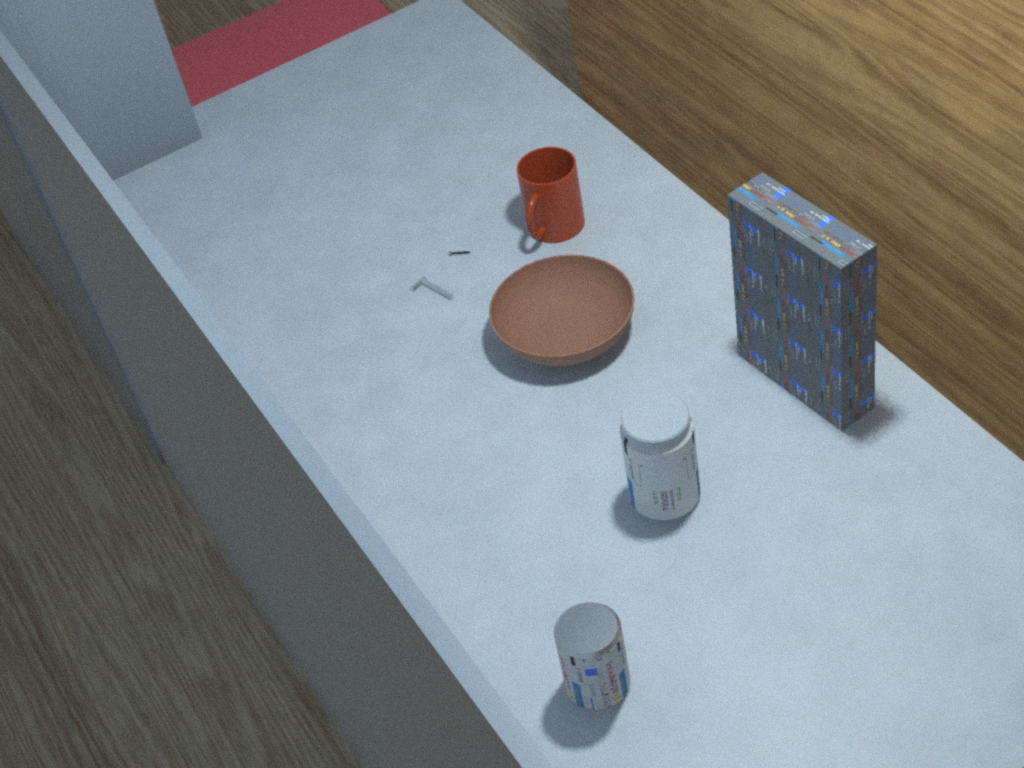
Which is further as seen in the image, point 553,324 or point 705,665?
point 553,324

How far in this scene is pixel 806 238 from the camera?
6.169 ft

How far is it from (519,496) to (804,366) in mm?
391

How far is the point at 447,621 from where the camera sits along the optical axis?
192.5 cm

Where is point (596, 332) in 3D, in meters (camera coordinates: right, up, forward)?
(0.115, 0.070, 2.217)

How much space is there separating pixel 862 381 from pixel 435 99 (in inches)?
38.26

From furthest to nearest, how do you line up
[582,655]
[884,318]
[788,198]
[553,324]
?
[884,318]
[553,324]
[788,198]
[582,655]

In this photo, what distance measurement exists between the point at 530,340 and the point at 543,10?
1.87m

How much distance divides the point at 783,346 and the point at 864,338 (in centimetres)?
12.3

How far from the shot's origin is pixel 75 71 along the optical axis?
2482 millimetres

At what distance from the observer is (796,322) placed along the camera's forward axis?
6.504ft

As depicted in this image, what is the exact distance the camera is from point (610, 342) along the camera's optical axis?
2.14 metres

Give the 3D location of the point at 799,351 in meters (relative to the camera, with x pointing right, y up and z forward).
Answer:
(0.357, 0.040, 2.014)

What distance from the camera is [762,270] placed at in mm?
1983

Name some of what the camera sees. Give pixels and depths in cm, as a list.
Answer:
- hex key (432, 286): 232.8 cm
- bowl (562, 309): 225.8 cm

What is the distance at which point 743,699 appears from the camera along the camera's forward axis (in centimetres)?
179.3

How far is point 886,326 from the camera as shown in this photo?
2.60 m

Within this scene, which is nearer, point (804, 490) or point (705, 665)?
point (705, 665)
